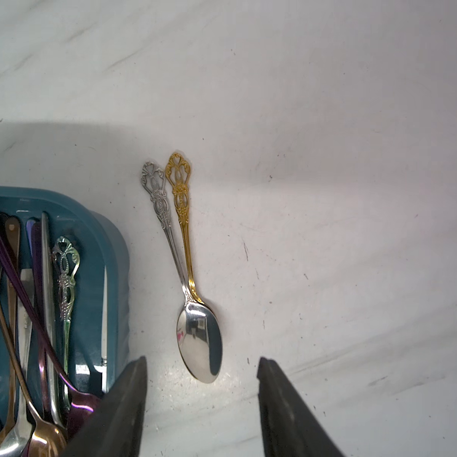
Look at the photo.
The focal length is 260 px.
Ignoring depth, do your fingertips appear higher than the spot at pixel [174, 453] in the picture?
Yes.
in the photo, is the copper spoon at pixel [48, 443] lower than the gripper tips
Yes.
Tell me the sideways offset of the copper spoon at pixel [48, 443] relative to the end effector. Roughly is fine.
Left: 12 centimetres.
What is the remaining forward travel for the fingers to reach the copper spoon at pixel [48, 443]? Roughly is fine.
About 5 centimetres.
